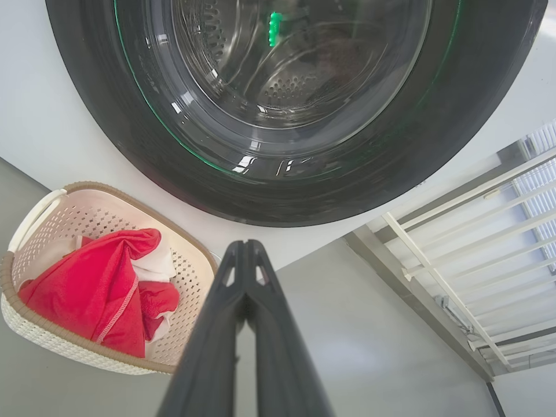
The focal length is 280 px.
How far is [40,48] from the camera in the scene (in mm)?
325

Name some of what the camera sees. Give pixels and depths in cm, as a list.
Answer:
- clothes [88,289]: 34.4 cm
- basket [47,214]: 34.7 cm
- door [453,144]: 34.5 cm

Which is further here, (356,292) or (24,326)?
(356,292)

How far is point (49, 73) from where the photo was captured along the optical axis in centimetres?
34.3

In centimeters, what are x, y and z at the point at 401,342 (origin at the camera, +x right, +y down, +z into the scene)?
(63.5, 69.4, 147.2)

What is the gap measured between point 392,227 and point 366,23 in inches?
62.34

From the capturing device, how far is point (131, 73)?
319mm

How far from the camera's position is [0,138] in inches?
15.90

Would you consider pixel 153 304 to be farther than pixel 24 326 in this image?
Yes

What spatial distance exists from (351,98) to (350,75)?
2.8 centimetres

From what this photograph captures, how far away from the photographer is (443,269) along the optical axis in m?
1.882

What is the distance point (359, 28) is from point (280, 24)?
92mm

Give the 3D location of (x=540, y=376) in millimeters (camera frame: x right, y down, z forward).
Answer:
(1997, 1277, 2173)

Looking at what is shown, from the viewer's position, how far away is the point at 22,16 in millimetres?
302

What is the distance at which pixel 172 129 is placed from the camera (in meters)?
0.358

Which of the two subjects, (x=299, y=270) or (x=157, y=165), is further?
(x=299, y=270)

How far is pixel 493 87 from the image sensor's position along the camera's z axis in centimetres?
31.3

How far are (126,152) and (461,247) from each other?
195.4 cm
